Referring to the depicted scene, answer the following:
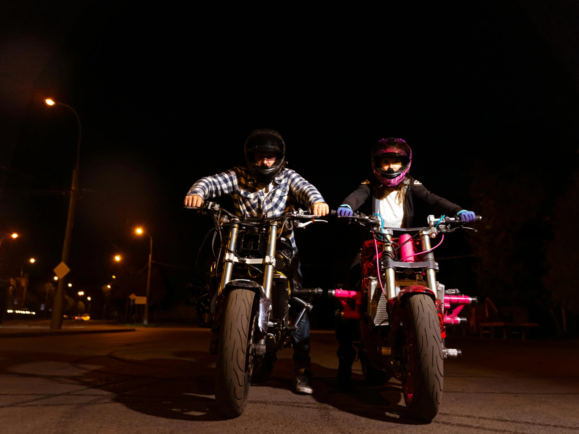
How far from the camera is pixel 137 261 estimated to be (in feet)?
172

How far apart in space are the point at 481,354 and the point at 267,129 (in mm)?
7505

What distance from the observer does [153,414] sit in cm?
343

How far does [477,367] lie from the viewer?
7183 millimetres

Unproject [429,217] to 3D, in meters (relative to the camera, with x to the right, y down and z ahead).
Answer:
(1.16, 0.00, 4.25)

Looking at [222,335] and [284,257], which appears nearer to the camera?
[222,335]

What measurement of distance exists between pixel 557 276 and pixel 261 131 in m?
22.1

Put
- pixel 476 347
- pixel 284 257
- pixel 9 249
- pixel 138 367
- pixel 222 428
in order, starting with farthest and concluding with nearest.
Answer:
pixel 9 249
pixel 476 347
pixel 138 367
pixel 284 257
pixel 222 428

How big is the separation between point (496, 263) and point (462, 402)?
23966mm

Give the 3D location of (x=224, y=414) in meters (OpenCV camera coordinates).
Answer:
(-0.40, 1.23, 3.23)

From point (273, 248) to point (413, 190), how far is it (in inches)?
73.2

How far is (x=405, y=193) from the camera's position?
504 cm

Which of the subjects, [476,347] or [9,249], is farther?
[9,249]

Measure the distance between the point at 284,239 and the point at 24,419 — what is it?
2318 mm

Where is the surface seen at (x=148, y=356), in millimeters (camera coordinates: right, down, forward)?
(-2230, 2202, 8213)

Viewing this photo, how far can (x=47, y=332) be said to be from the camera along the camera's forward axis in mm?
17406

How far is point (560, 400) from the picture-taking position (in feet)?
13.7

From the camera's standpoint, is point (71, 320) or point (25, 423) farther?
point (71, 320)

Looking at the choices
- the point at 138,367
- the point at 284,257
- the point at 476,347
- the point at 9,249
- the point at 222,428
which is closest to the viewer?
the point at 222,428

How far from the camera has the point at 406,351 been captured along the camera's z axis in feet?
11.3

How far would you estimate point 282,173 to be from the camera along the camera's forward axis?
493 centimetres

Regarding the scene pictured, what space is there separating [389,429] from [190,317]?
241 ft

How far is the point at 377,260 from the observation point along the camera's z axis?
161 inches
